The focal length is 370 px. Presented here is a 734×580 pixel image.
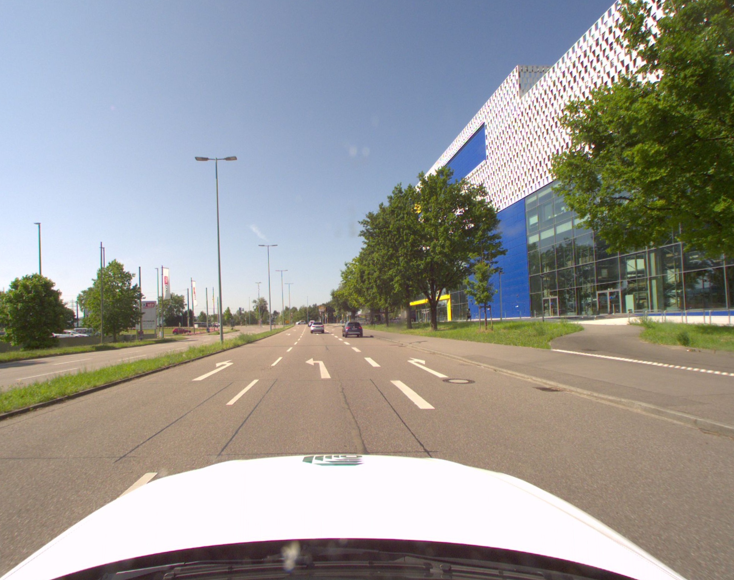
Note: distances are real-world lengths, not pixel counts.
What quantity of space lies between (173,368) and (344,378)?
20.3ft

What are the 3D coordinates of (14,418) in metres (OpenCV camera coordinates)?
(-5.80, 2.06, 5.26)

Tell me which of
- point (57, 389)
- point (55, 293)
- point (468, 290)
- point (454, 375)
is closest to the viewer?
point (57, 389)

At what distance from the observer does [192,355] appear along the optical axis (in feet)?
47.8

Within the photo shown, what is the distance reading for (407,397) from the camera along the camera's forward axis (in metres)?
7.01

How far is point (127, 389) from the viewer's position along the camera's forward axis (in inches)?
307

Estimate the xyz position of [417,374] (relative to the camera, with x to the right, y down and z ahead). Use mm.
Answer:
(1329, 2299, 10095)

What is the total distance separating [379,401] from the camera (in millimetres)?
6662

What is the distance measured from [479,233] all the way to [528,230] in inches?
809

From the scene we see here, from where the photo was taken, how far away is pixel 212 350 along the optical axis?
56.1 feet

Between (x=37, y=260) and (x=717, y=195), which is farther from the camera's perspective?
(x=37, y=260)

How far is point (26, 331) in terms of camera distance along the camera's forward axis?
91.4ft

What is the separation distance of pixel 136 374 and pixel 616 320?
31.4 metres

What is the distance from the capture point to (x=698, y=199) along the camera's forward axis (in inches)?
539

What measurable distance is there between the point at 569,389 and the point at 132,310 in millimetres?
46699

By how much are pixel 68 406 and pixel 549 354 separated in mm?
13672

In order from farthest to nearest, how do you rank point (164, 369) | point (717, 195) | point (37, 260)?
1. point (37, 260)
2. point (717, 195)
3. point (164, 369)

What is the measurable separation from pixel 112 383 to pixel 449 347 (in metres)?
14.1

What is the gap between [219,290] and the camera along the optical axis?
22.2m

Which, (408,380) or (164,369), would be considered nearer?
(408,380)

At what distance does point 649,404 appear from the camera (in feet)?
20.8

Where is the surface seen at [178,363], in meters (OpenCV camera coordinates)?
(-6.91, 2.63, 12.51)

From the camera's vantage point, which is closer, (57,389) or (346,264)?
(57,389)
